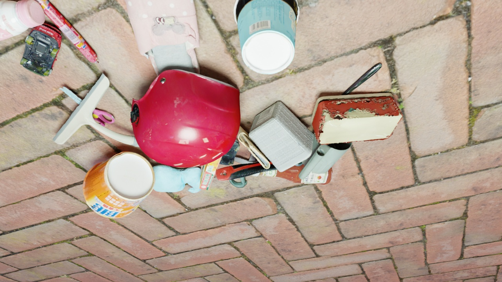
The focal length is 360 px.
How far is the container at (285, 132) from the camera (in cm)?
77.5
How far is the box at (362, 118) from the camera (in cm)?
74.5
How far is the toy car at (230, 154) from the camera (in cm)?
87.7
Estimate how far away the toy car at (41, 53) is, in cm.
64.2
